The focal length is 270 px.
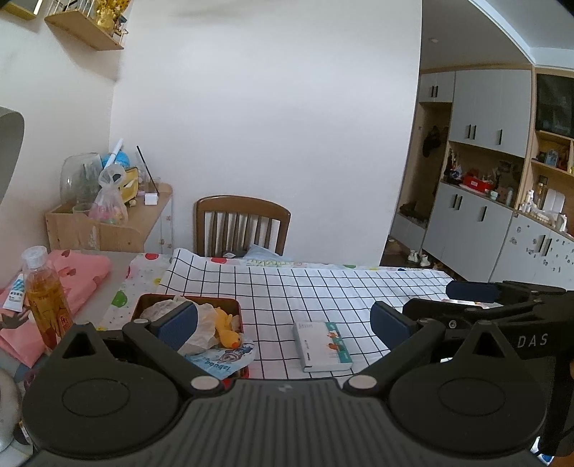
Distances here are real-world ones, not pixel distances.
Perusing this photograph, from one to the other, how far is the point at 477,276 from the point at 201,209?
94.88 inches

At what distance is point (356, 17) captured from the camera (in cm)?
108.0

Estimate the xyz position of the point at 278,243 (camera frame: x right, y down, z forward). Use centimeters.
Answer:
(-3.2, 1.6, 131.0)

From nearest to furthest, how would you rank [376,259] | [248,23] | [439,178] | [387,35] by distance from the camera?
[248,23], [387,35], [376,259], [439,178]

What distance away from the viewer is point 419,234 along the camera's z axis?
287.9 cm

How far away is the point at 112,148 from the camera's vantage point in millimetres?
1078

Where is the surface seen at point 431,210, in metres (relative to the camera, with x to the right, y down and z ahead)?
(1.761, -0.357, 2.888)

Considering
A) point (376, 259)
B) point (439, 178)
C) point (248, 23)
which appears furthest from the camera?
point (439, 178)

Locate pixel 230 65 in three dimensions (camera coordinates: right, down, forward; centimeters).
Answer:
(-25.9, -83.8, 107.9)

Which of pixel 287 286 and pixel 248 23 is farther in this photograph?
pixel 248 23

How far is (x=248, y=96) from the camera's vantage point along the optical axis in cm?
116.2

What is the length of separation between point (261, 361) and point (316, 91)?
1.271 meters

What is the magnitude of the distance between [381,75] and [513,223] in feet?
5.476

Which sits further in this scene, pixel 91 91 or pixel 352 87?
pixel 352 87

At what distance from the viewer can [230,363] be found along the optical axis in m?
0.316

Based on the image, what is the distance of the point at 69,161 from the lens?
0.594 meters

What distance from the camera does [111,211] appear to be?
0.713 meters

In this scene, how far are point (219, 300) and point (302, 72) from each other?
47.18 inches

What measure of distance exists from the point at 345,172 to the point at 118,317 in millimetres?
1302

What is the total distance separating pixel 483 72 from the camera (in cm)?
171.7

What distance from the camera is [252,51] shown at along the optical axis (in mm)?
1072

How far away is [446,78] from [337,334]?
10.424ft

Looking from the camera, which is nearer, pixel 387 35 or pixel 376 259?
pixel 387 35
